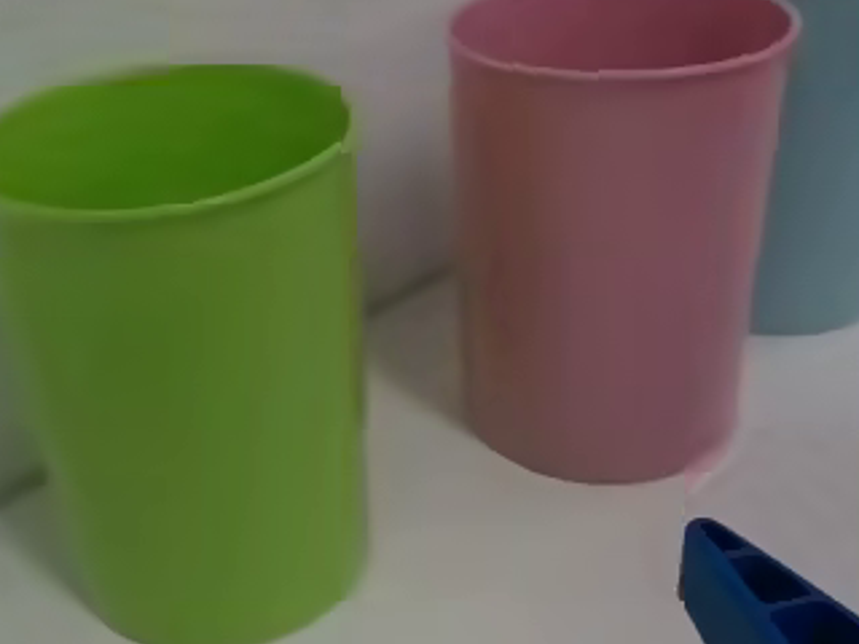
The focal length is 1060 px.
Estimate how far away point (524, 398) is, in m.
0.541
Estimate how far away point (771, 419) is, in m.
0.575
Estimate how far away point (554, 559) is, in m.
0.501
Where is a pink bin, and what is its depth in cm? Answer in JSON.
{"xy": [613, 183], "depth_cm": 46.2}
